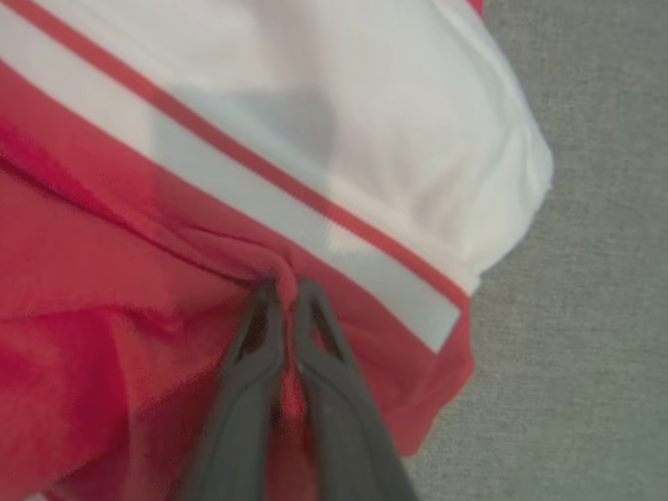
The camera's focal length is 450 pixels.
Please give distance of the spot at pixel (654, 420) from the spot at pixel (484, 424). (in millimeters)
About 77 millimetres.
Let me know the depth of the spot at pixel (654, 420). (in millimeters)
About 188 millimetres.
How far is the spot at pixel (638, 328) from me, looking through this camera? (in millimeters)
About 179 millimetres.
the depth at the spot at pixel (484, 424)? (in millimeters)
About 172 millimetres.
I want the one farther from the camera, the spot at pixel (623, 485) or the spot at pixel (598, 16).
The spot at pixel (623, 485).
Could you estimate how far the spot at pixel (538, 318) is from the camera? (in millimeters)
About 169 millimetres.
Camera-to-spot at pixel (517, 444) range? (in millimeters)
About 177 millimetres.
